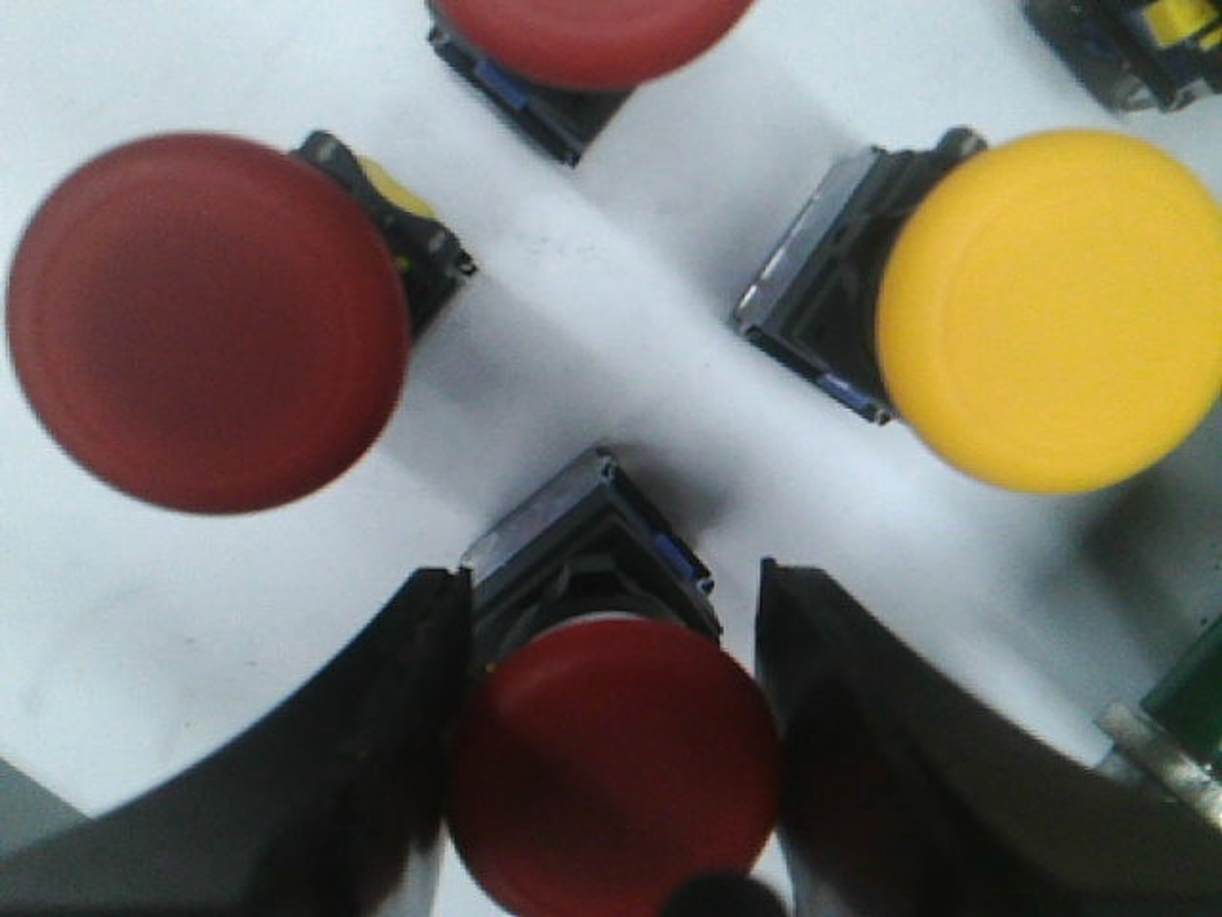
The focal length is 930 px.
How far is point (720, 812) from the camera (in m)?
0.10
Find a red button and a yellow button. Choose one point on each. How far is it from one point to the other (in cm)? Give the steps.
Red button: pixel (210, 335), depth ≈ 9.2 cm
Yellow button: pixel (1051, 297), depth ≈ 9.7 cm
Offset across the image ≈ 8.5 cm
Depth offset = 9.7 - 9.2 = 0.5 cm
Total distance = √(offset across the image² + depth offset²) = √(8.5² + 0.5²) = 8.5 cm
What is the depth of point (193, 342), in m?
0.09
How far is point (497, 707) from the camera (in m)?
0.10
